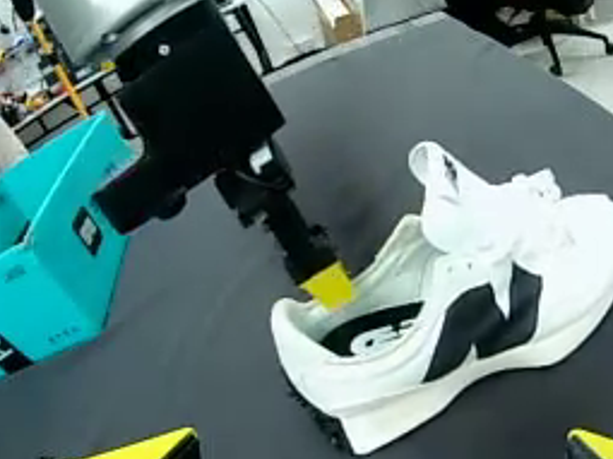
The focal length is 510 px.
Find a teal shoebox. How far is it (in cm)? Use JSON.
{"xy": [18, 289], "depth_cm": 47.9}
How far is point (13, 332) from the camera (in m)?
0.51
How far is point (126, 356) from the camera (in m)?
0.50
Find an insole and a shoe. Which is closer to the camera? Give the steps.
Insole: pixel (366, 332), depth ~ 36.7 cm
Shoe: pixel (494, 282), depth ~ 32.9 cm
Comparison: 32.9 < 36.7
Answer: shoe
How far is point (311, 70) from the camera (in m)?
1.02
